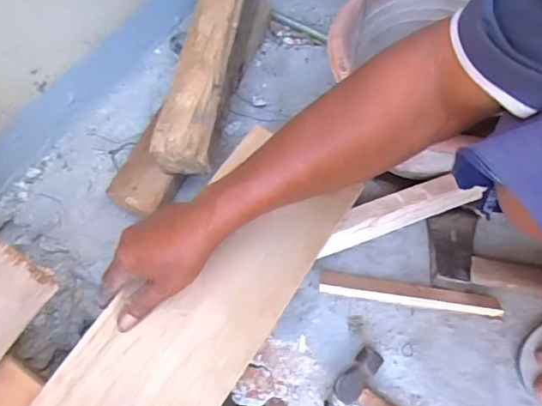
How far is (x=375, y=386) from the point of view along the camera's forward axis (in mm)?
514

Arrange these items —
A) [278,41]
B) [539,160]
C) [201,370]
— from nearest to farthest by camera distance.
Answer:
1. [539,160]
2. [201,370]
3. [278,41]

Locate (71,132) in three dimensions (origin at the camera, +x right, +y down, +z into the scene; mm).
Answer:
(-272, -96, 641)

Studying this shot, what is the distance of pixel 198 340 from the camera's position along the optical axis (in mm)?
474

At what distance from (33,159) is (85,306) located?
205mm

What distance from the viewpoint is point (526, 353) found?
51.8 cm

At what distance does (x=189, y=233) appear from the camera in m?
0.427

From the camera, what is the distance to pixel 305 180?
0.403 meters

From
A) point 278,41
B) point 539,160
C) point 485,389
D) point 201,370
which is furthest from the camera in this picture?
point 278,41

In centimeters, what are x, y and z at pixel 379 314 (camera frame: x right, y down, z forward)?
(12.3, 12.6, 54.8)

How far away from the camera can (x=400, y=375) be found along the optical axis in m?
0.521

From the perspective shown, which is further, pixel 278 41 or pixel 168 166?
pixel 278 41

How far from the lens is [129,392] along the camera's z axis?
1.495 ft

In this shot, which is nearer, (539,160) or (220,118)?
(539,160)

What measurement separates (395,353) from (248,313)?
0.173 m

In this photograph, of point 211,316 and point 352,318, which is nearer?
point 211,316

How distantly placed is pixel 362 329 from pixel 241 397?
15.4cm

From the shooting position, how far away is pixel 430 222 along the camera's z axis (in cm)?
58.3

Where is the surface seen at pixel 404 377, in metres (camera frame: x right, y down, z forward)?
(0.143, 0.187, 0.520)

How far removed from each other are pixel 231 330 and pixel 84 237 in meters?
0.238

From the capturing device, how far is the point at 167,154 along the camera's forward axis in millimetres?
531

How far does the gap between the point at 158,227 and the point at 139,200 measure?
11.1 cm

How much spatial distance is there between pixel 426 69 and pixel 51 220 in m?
0.481
